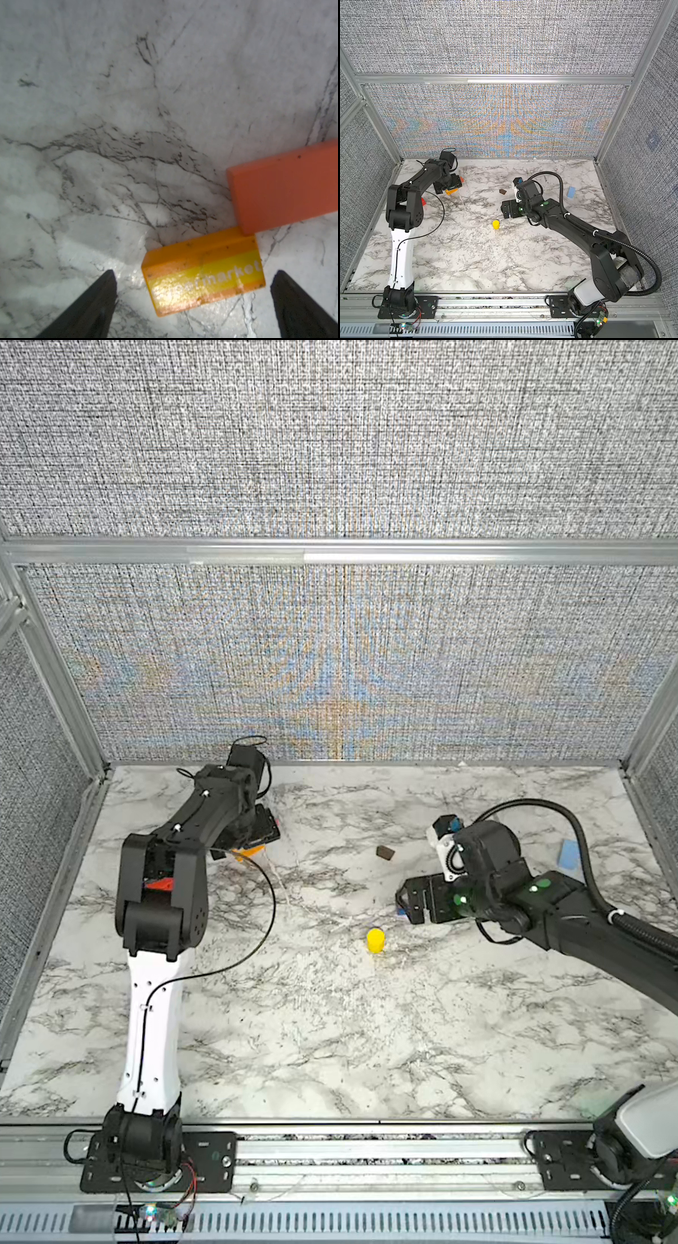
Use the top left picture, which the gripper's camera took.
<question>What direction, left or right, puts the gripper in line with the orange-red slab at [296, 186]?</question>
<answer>right</answer>
